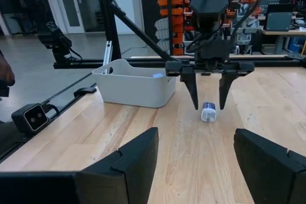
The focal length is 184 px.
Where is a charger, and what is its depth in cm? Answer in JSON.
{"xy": [208, 112], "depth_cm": 38.7}
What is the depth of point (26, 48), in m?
4.448
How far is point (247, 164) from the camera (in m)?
0.088
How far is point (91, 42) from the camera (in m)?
3.953
